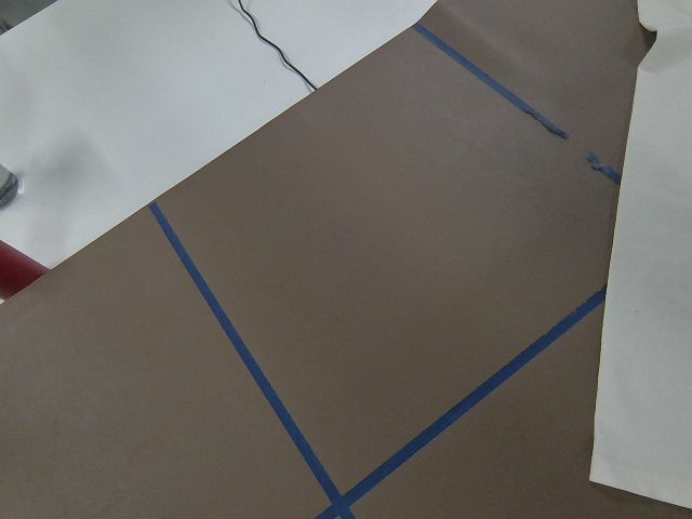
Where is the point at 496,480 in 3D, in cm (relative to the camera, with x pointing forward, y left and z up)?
(40.7, -12.2, -17.7)

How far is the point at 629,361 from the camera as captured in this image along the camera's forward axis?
428mm

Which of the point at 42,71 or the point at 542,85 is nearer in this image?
the point at 542,85

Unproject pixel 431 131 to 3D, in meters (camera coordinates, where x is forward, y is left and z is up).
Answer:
(0.569, -0.097, 0.148)

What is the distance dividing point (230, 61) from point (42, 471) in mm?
652

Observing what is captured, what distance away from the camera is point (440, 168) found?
1.793ft

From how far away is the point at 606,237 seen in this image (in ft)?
1.572

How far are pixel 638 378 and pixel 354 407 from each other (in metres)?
0.242

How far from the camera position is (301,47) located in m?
0.819

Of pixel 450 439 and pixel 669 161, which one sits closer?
pixel 450 439

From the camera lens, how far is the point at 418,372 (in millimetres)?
456

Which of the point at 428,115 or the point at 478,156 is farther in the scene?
the point at 428,115

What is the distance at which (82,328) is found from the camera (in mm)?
538

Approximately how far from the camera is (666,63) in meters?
0.551

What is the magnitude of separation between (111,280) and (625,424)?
0.523m

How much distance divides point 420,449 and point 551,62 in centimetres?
45.5

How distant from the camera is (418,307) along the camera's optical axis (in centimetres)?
48.2

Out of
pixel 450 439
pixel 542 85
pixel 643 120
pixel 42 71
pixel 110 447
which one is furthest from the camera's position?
pixel 42 71

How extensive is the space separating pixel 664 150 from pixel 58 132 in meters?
0.874

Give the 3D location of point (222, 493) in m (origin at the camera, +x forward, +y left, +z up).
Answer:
(0.441, 0.109, -0.203)

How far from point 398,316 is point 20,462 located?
15.51 inches

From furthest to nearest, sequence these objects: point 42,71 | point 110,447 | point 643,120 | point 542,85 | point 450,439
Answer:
point 42,71 → point 542,85 → point 643,120 → point 110,447 → point 450,439

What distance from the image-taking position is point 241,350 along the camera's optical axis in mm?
495
